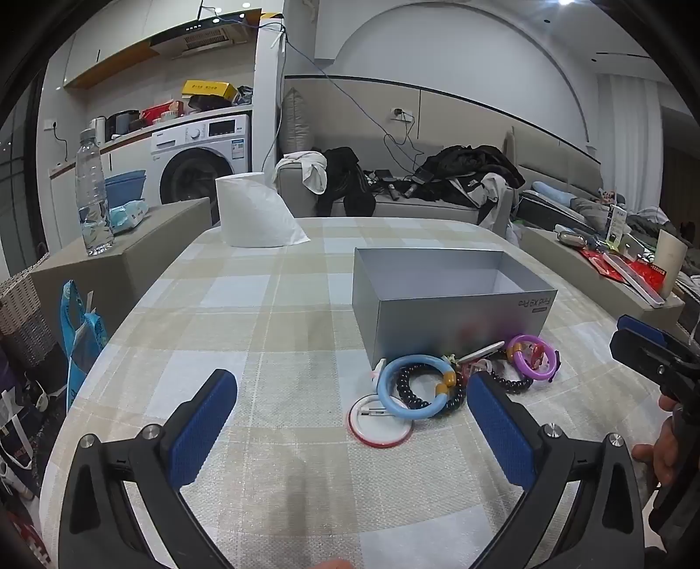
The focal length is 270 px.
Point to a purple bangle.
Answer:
(535, 358)

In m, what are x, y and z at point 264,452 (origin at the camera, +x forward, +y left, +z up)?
(0.136, 0.051, -0.091)

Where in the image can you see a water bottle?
(93, 197)

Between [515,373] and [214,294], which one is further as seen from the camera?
[214,294]

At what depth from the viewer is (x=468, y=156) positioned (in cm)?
134.4

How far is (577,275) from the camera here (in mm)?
358

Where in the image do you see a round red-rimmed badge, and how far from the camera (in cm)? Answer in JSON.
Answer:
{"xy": [379, 425], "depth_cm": 15.7}

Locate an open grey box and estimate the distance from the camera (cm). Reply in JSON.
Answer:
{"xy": [451, 307], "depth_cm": 18.6}

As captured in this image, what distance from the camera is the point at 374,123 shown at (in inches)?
64.05

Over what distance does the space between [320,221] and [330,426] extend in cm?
47.9

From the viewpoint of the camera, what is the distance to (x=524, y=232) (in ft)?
1.681

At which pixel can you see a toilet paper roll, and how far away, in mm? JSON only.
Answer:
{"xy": [252, 210], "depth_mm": 399}

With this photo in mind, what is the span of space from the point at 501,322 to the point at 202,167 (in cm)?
149.6

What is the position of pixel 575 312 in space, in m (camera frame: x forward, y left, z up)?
(0.285, -0.324, -0.020)

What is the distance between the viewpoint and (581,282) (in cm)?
34.7

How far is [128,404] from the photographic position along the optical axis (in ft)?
0.470

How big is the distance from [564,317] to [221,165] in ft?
4.779

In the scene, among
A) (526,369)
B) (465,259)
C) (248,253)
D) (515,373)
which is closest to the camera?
(526,369)

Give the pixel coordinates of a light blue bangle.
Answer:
(405,385)

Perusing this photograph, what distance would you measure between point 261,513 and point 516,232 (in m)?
1.894

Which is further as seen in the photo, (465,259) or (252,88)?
(252,88)

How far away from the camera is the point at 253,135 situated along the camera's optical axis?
1.164m

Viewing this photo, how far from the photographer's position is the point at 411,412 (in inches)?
6.02
